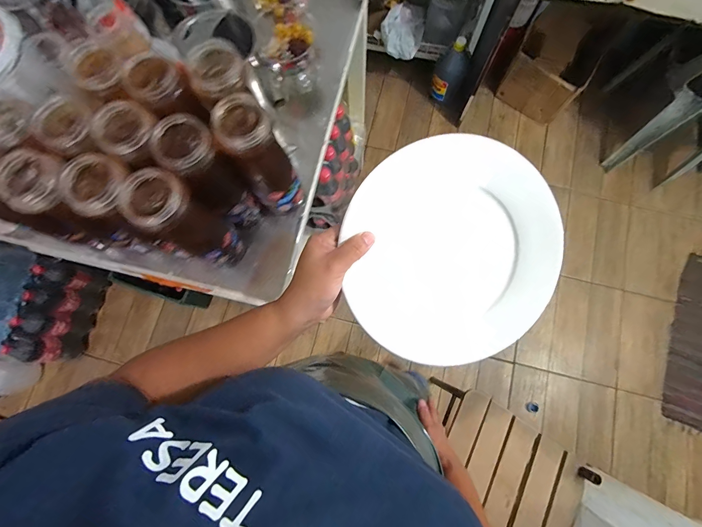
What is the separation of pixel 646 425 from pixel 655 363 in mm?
251

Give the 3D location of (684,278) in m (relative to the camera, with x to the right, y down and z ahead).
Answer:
(1.495, 0.068, 1.498)

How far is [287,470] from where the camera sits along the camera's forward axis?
8.38 inches

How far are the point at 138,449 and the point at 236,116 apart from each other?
39.9 centimetres

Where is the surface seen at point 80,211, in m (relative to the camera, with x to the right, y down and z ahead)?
(-0.339, -0.065, 0.420)

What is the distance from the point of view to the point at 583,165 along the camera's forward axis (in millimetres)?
1587

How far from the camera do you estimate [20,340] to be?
1.166m

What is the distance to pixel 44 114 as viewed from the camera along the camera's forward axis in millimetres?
453

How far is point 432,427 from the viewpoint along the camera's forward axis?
59.5 centimetres

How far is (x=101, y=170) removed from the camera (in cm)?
43.9

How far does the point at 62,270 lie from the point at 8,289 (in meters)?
0.166

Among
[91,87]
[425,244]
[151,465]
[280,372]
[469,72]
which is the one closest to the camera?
[151,465]

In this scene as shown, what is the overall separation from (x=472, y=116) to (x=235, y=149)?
4.743 feet

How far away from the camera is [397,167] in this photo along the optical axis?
0.352m

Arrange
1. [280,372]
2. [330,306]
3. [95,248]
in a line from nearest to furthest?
[280,372]
[330,306]
[95,248]

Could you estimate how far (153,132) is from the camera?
1.432 ft

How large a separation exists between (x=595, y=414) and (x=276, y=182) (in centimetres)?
157.3

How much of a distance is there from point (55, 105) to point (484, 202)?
0.577 metres

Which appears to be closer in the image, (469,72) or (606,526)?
(606,526)

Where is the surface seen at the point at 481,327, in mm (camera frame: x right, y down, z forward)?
(155, 75, 396)

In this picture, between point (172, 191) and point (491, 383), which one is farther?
point (491, 383)

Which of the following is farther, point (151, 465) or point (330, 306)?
point (330, 306)

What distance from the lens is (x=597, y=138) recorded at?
159.8 centimetres
